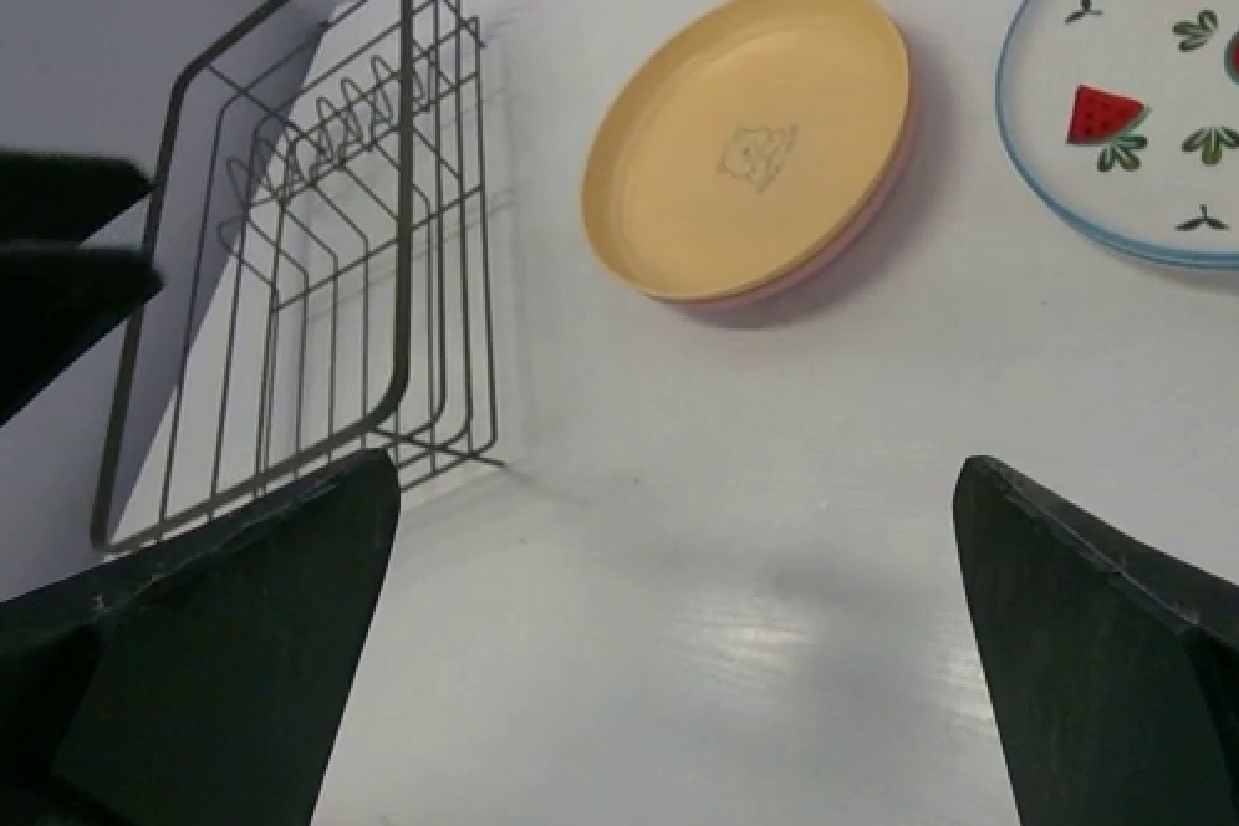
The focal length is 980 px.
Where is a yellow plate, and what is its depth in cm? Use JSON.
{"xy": [740, 153], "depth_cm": 55.0}
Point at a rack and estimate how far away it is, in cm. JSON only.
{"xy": [347, 327], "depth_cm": 69.7}
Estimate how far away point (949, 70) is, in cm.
50.2
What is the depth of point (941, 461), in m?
0.42
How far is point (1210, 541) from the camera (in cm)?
35.4
